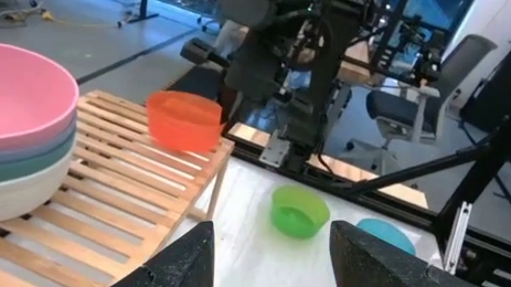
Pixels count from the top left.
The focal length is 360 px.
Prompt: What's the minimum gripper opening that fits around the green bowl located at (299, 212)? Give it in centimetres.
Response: Best guess: 11.7cm.

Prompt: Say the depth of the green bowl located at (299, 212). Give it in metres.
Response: 0.731m, roughly.

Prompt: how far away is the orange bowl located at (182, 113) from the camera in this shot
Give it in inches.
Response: Depth: 20.4in.

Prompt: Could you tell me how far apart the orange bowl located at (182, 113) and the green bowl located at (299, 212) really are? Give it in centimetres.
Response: They're about 33.8cm apart.

